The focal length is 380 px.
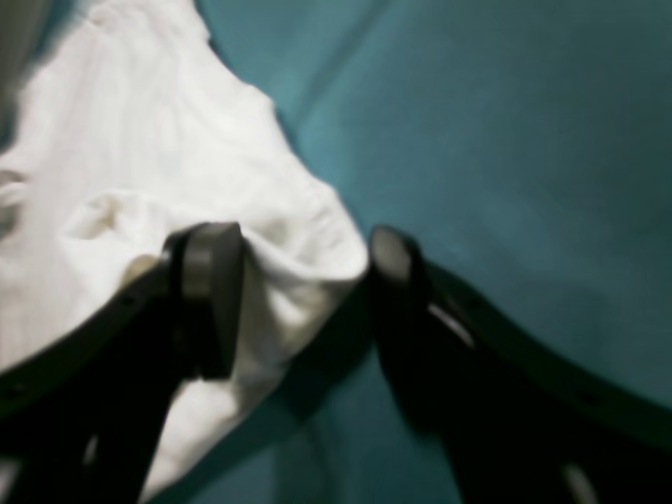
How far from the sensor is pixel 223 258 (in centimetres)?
9.1

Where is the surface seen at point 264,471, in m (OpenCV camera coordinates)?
(-0.025, 0.077, 0.132)

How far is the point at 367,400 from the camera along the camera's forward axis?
115 millimetres

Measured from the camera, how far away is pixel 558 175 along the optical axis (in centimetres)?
9.6

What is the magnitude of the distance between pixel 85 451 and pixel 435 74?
0.125 m

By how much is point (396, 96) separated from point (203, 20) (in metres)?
0.130

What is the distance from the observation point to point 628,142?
0.090 meters

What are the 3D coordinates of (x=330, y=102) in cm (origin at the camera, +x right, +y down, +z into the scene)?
(-0.2, -5.4, 13.9)

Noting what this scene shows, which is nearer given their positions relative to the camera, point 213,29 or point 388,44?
point 388,44

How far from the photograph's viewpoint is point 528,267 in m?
0.097

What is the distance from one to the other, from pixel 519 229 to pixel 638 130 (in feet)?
0.102

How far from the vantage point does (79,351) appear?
6.1 centimetres

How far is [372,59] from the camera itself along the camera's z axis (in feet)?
0.430

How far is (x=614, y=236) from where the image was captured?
3.49 inches

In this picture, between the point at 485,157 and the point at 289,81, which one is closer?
the point at 485,157

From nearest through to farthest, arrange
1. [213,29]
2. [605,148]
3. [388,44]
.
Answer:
[605,148]
[388,44]
[213,29]

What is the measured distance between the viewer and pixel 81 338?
0.211 feet

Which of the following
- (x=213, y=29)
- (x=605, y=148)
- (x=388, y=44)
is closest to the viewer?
(x=605, y=148)

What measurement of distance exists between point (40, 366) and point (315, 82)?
0.125 meters

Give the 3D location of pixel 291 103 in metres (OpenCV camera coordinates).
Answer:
(-0.017, -0.057, 0.146)

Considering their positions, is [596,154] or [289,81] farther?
[289,81]

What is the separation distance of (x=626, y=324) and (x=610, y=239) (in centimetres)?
1.8
